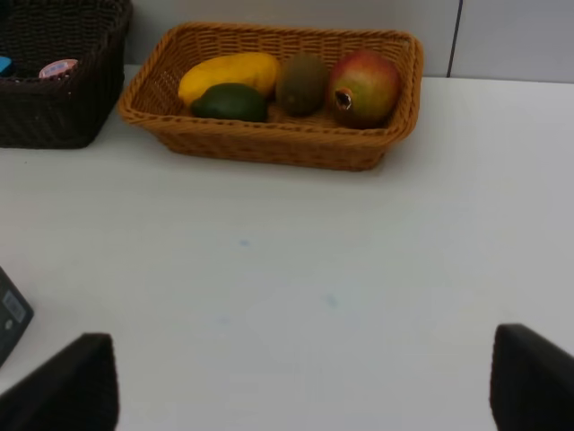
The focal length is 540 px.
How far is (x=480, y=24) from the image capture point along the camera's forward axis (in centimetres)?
62.3

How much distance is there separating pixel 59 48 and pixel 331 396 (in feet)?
1.840

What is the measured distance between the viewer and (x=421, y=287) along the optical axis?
1.481 ft

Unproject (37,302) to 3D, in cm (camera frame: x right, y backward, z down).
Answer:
(-21.6, -47.5, 7.2)

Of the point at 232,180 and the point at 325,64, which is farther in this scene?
the point at 325,64

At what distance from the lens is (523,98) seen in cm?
61.8

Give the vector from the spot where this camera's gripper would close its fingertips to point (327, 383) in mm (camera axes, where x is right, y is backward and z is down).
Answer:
(27, -280, 91)

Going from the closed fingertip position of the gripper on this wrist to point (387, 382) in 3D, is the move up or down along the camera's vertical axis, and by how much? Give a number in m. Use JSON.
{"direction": "down", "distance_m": 0.088}

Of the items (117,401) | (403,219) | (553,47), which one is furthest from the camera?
(553,47)

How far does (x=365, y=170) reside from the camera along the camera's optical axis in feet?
1.824

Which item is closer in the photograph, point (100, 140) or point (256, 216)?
point (256, 216)

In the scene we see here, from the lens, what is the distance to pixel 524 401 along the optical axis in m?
0.106

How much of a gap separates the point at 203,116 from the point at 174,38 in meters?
0.130

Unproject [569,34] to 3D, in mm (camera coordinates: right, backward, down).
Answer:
(319, -610, -206)

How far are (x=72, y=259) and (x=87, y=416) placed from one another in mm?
432

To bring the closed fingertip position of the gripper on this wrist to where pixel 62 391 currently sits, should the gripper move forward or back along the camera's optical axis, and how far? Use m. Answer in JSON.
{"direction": "back", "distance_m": 0.023}

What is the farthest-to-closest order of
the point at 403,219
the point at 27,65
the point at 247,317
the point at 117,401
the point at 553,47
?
the point at 27,65 → the point at 553,47 → the point at 403,219 → the point at 247,317 → the point at 117,401

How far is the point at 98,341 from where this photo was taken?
112 millimetres

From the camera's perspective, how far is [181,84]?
0.604 m

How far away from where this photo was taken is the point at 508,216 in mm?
498

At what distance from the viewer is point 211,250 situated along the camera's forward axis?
500mm

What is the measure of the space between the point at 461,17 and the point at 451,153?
0.173 meters

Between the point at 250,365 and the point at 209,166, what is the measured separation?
243 millimetres

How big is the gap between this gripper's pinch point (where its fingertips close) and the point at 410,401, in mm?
296

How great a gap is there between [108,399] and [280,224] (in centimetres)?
40.0

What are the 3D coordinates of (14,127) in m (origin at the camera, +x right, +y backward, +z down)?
(-0.293, -0.593, -0.100)
